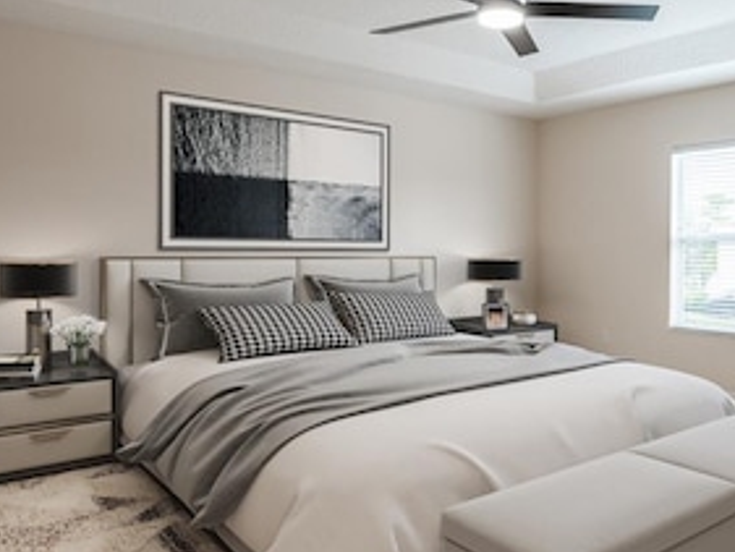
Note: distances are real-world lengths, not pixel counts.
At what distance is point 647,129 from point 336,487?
4274mm

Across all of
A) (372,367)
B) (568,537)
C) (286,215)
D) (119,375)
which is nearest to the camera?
(568,537)

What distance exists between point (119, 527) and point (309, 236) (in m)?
2.41

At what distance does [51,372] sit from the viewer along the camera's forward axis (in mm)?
4107

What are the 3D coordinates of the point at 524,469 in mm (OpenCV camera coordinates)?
(576, 693, 2462)

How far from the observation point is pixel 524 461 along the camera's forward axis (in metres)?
2.48

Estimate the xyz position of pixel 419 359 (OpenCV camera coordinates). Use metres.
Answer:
(0.29, 0.41, 3.51)

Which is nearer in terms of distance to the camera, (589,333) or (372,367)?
(372,367)

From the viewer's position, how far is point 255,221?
16.3 ft

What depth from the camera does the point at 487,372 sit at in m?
3.21

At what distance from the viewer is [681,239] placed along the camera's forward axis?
5153mm

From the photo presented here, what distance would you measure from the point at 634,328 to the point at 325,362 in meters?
3.15

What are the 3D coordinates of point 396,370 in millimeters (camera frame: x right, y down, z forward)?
(165, 431, 3283)

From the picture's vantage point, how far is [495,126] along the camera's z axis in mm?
6046

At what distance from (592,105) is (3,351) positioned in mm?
4421

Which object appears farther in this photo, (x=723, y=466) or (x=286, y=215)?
(x=286, y=215)

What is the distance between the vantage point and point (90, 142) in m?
4.57

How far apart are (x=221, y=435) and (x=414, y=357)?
40.6 inches

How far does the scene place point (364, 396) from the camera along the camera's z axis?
288 cm

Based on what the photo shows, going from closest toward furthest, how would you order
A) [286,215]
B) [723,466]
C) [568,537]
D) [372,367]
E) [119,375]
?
[568,537], [723,466], [372,367], [119,375], [286,215]

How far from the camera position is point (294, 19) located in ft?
15.0

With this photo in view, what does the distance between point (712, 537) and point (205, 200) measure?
368cm

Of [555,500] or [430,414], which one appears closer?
[555,500]
